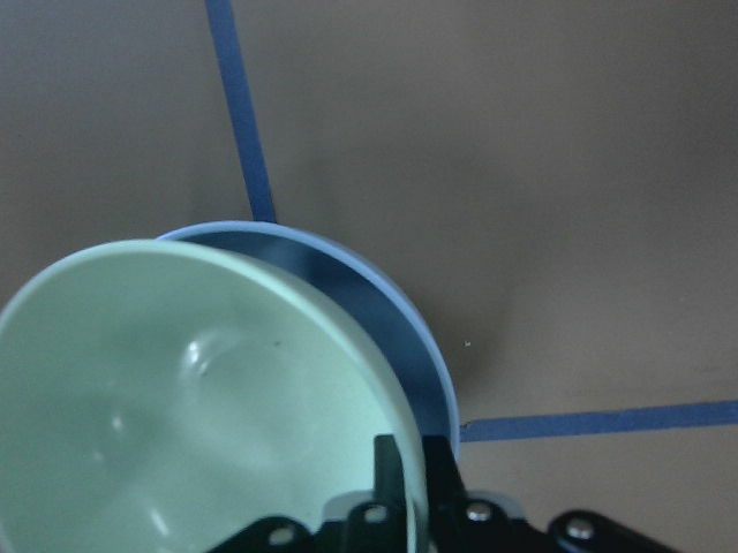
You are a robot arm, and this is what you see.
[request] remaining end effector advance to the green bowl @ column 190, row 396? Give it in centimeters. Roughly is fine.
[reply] about 4 centimeters
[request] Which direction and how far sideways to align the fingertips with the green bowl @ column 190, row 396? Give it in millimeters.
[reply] left: 80 millimeters
